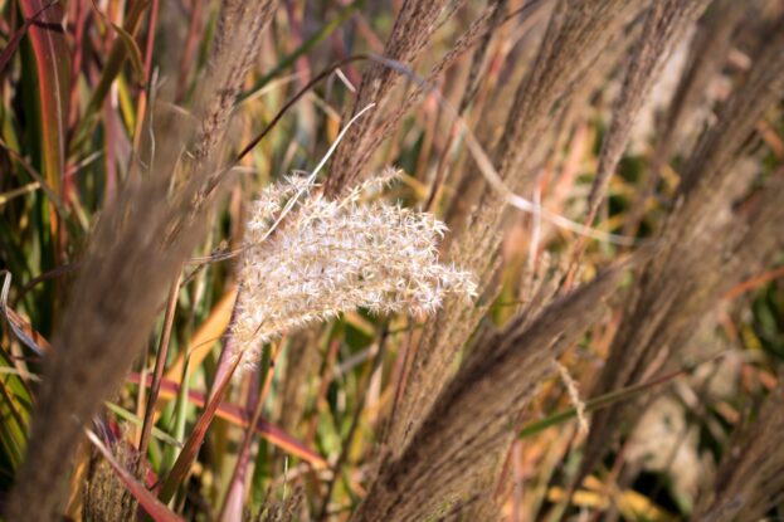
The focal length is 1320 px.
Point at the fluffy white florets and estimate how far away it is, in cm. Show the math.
Location: (335, 262)
Endpoints: (239, 277), (436, 247)
Apparent size = √((436 − 239)² + (277 − 247)²) = 199 px
True size ≈ 12.0 cm
Distance from the camera = focal length × true size ÷ apparent size = 1320 × 12.0 ÷ 199 = 79.6 cm
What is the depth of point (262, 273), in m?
0.789
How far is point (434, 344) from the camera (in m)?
0.923
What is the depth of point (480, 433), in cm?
71.8
